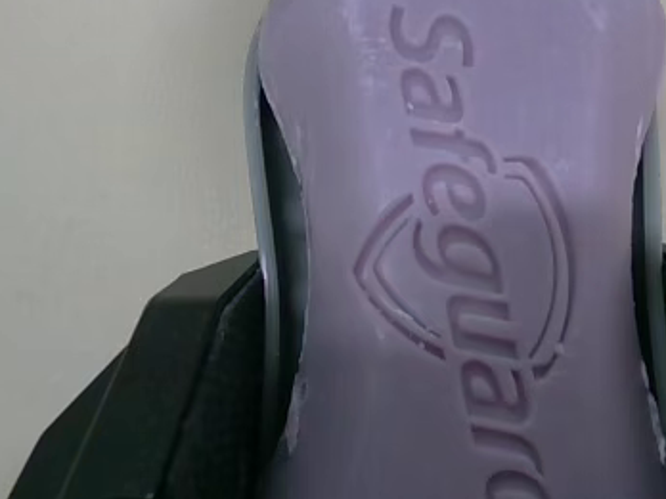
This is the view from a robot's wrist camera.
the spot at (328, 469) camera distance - 2.9 in
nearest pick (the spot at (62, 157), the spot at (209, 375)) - the spot at (209, 375)
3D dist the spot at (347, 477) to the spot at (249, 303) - 0.9 in
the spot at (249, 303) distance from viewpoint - 3.3 in
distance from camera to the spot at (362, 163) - 3.1 in
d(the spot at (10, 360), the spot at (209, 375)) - 1.9 in
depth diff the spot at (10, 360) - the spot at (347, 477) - 1.3 in
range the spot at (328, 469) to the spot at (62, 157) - 2.7 in
